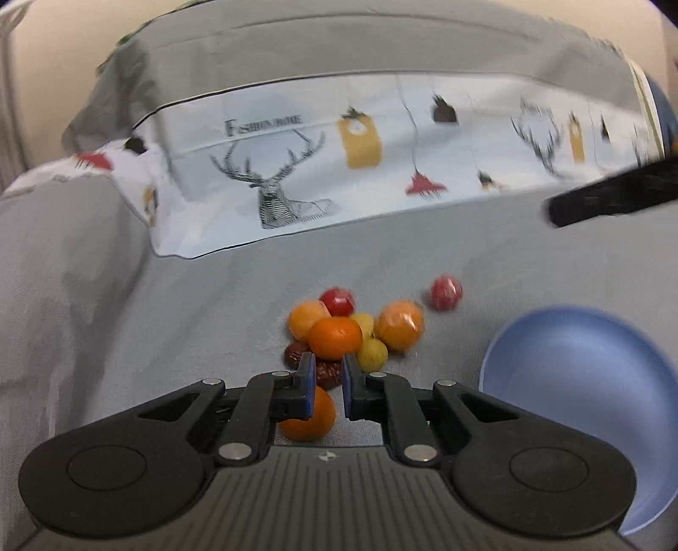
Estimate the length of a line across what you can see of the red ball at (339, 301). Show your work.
True span ≈ 2.9 cm
Edge pixels: (322, 301), (354, 301)
Span in the image = 354 − 322 = 32 px
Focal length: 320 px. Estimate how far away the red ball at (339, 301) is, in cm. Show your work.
Depth = focal length × true span ÷ span in the image = 320 × 2.9 ÷ 32 = 29.0 cm
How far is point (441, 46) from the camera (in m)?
0.45
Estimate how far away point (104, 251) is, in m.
0.26
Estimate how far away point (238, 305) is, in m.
0.32
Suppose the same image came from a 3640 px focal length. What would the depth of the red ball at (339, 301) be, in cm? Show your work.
Depth = focal length × true span ÷ span in the image = 3640 × 2.9 ÷ 32 = 329.9 cm
